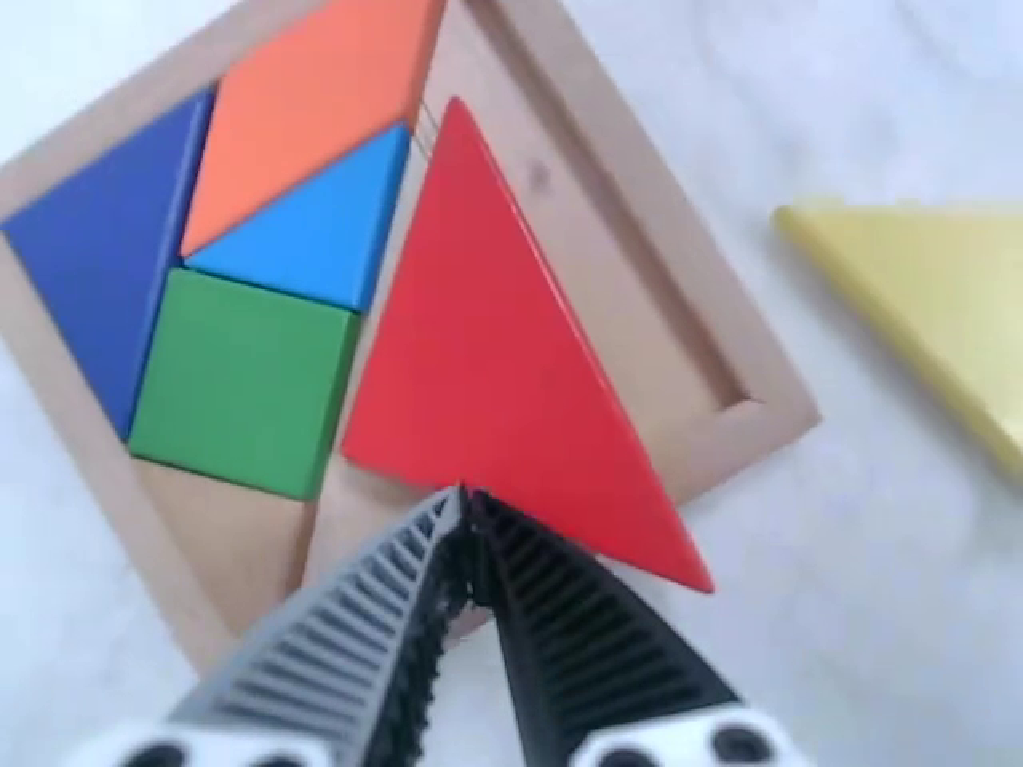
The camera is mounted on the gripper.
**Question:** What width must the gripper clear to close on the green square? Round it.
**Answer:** 4 cm

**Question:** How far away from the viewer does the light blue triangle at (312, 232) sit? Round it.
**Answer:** 14 cm

